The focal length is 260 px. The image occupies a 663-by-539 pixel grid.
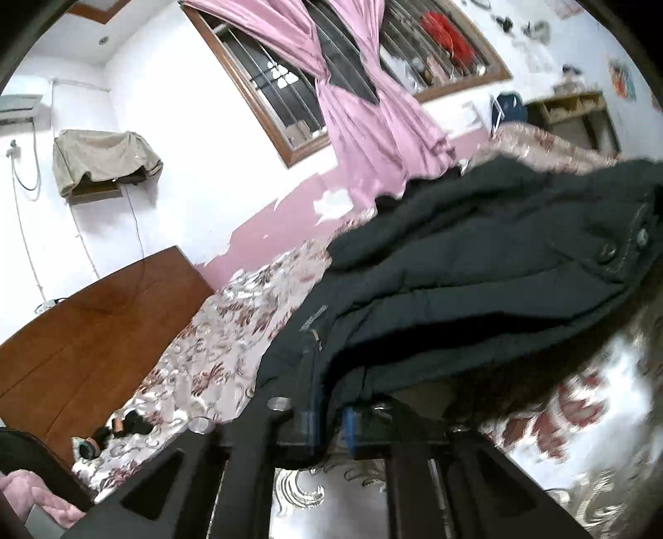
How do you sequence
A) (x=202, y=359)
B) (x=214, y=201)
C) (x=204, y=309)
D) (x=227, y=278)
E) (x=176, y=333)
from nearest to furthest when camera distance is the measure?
1. (x=202, y=359)
2. (x=176, y=333)
3. (x=204, y=309)
4. (x=214, y=201)
5. (x=227, y=278)

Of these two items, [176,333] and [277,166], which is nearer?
[176,333]

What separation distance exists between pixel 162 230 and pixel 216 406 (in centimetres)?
143.9

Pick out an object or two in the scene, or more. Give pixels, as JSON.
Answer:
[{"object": "wooden headboard", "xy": [91, 339]}, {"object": "floral cover", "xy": [232, 331]}, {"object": "large dark padded jacket", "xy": [476, 257]}]

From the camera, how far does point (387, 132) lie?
46.87 inches

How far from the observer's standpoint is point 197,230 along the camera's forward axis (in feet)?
4.881

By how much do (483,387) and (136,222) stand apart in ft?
5.680

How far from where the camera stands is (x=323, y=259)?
0.694m

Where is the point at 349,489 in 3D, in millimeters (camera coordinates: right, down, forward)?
(18, 165, 162)

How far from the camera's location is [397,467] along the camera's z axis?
4.9 cm

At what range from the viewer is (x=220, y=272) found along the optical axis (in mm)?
1594

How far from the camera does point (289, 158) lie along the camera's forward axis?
1.319 meters

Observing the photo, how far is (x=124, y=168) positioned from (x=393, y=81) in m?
1.675

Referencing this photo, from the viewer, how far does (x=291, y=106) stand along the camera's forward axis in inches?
49.28

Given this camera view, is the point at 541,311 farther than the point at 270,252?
No

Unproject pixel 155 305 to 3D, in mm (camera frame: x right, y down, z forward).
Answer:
(-856, 80, 1065)

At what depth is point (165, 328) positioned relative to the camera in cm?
105.6

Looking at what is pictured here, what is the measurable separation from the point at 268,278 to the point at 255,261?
0.403 m
